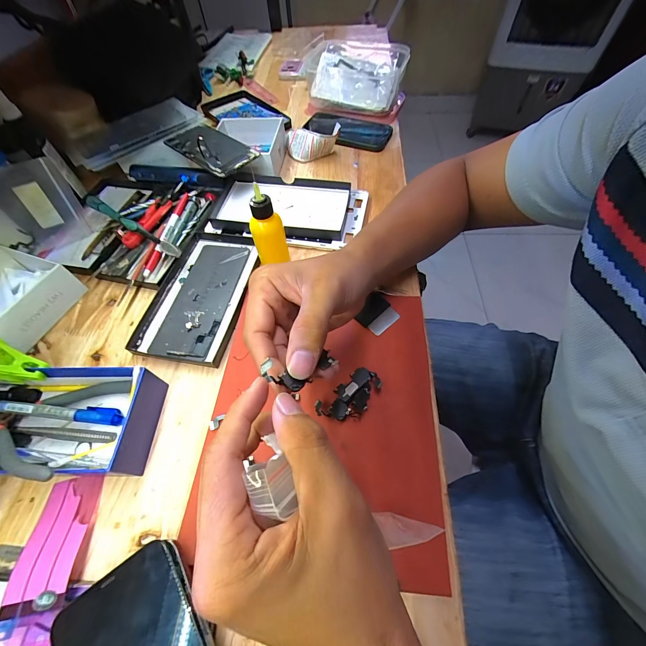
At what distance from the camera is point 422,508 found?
0.736ft

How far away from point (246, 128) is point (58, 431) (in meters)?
0.455

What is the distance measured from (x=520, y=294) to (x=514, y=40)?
3.209 ft

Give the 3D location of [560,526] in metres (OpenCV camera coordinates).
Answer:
(0.260, 0.223, 0.322)

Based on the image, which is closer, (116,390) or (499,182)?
(116,390)

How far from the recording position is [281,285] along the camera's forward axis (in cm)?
20.6

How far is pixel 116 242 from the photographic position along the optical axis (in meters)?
0.370

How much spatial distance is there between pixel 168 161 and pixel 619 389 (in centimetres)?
60.6

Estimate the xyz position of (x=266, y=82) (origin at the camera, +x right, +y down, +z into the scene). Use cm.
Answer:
(-11.3, -48.4, 59.2)

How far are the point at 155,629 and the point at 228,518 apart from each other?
0.137 m

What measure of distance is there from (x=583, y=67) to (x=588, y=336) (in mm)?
1555

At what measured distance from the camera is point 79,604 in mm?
185

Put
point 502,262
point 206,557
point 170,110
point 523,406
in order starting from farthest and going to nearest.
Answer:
point 502,262 → point 170,110 → point 523,406 → point 206,557

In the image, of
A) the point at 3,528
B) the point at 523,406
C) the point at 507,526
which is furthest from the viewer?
the point at 523,406

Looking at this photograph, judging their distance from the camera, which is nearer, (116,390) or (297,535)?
(297,535)

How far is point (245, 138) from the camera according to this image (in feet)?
1.524

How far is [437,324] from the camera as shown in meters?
0.448

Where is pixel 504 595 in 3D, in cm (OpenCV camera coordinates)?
(17.3, 26.0, 28.1)

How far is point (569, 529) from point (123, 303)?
548 mm

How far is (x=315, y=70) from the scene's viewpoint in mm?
482

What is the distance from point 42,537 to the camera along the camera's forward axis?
0.725 feet

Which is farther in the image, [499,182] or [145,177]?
[145,177]

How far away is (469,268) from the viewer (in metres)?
1.091
